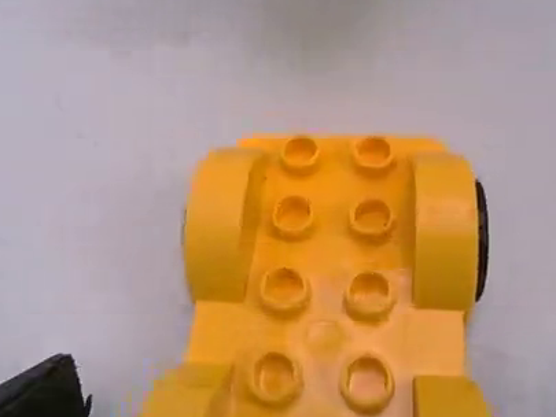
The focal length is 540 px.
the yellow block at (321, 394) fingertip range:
0.2 in
